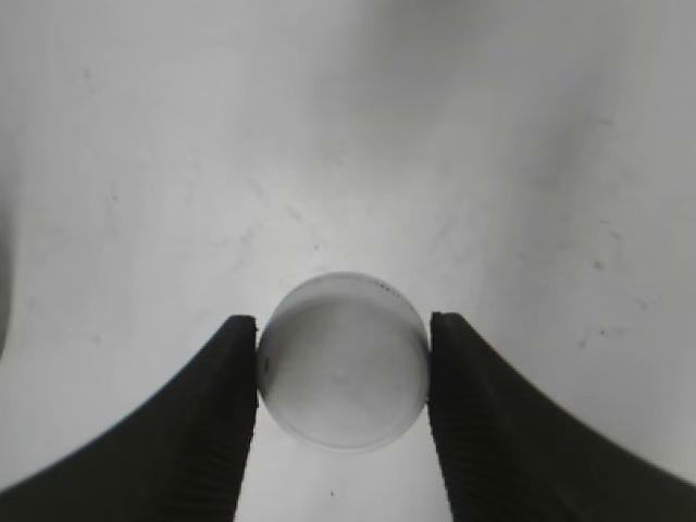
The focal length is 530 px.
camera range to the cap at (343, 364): 109 millimetres.
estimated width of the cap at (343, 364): 36 millimetres.
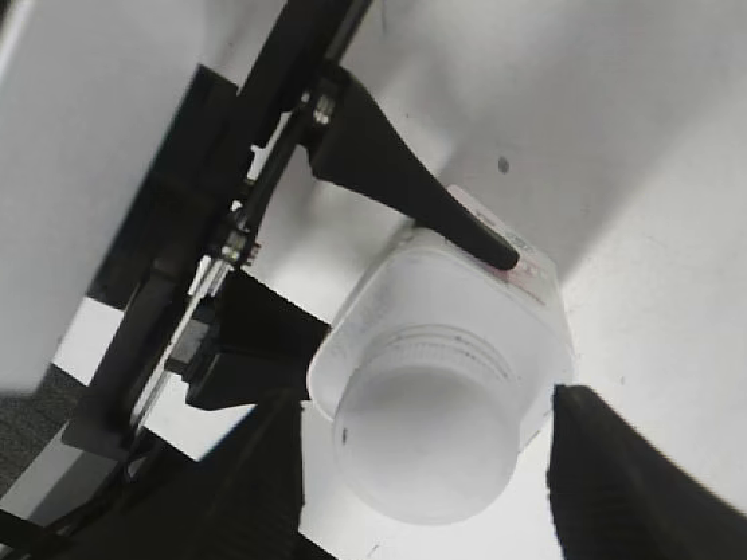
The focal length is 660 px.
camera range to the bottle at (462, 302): 152 millimetres.
